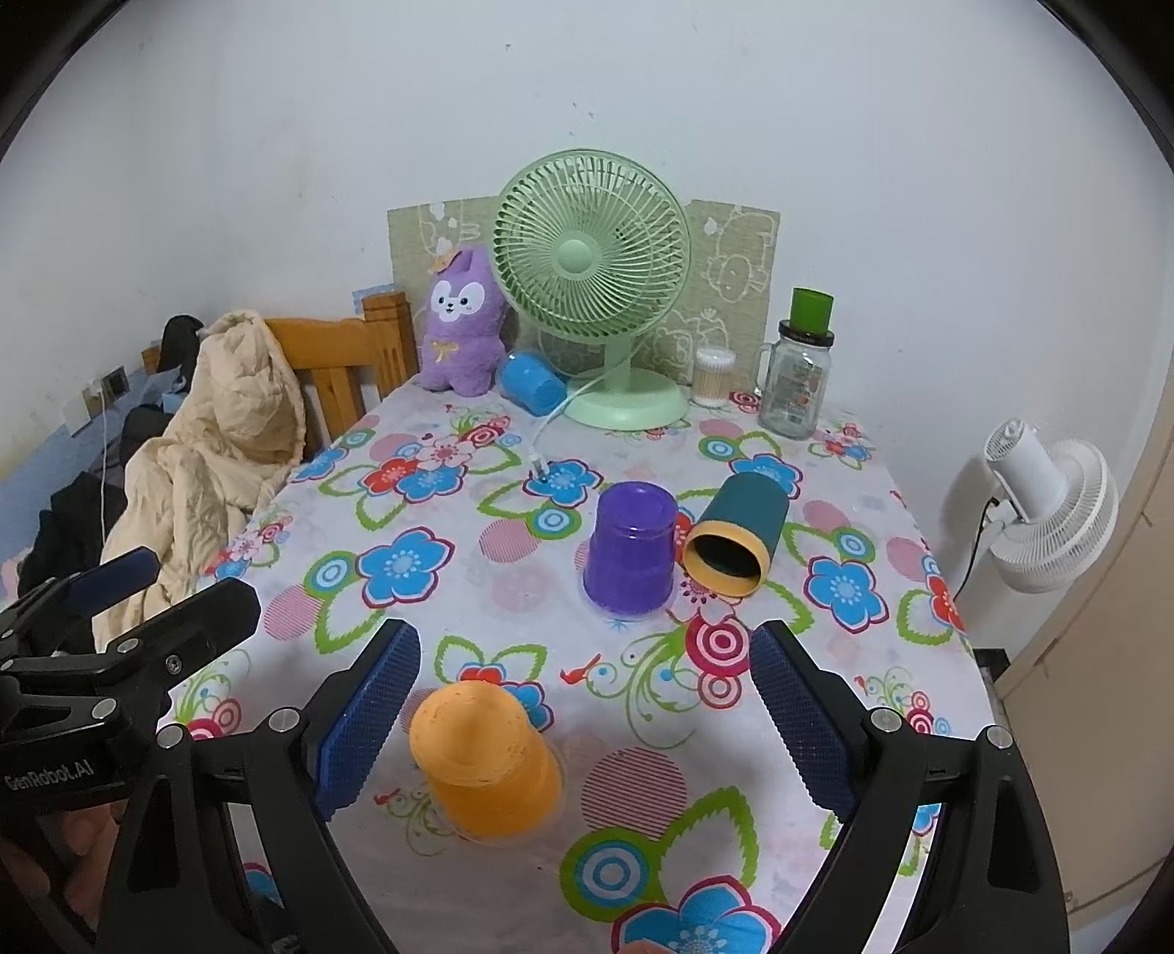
Would a line sliding down from the top of the photo reach the purple cup seen at 633,548 before the purple plush? No.
Of the statements the purple plush is nearer or the purple cup seen at 633,548 is nearer, regarding closeness to the lens, which one holds? The purple cup is nearer.
If the length of the purple plush is found by multiplying the length of the purple cup seen at 633,548 by some factor, would a factor bigger than 1 be wrong? No.
Is the arm less likely to bump nearby things while moving the purple cup seen at 633,548 than while moving the purple plush? Yes.
To make the green fan as far from the camera as the purple plush, which way would the green fan need to move, toward the camera or away from the camera? Away from the camera.
Suppose a laser rangefinder on the camera measures both. Which reflection returns later, the blue cup seen at 527,379 or the purple cup seen at 633,548? The blue cup.
